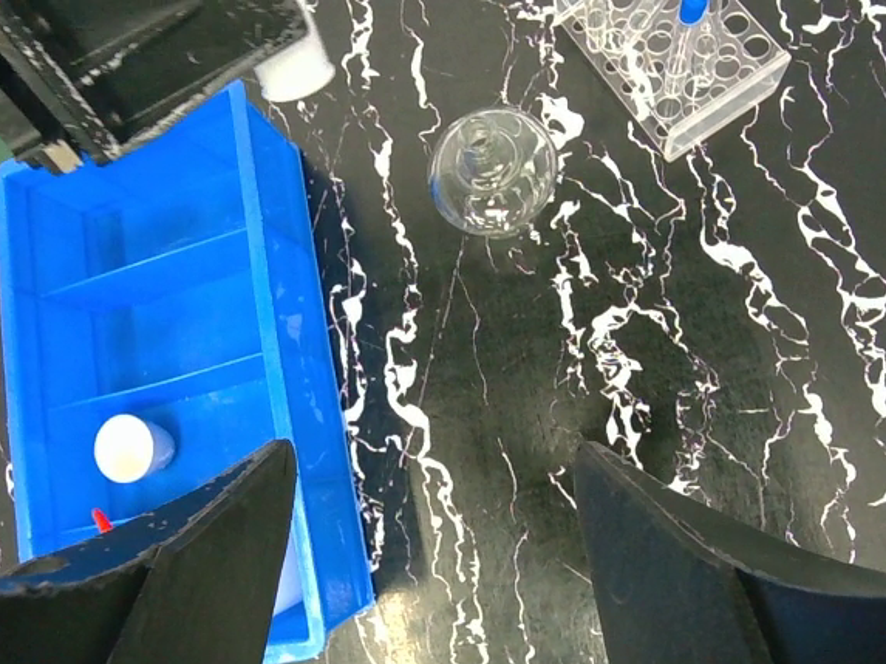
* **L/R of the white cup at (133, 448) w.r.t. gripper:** left
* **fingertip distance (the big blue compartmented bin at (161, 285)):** 36.6 cm
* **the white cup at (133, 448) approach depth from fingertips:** 14.6 cm
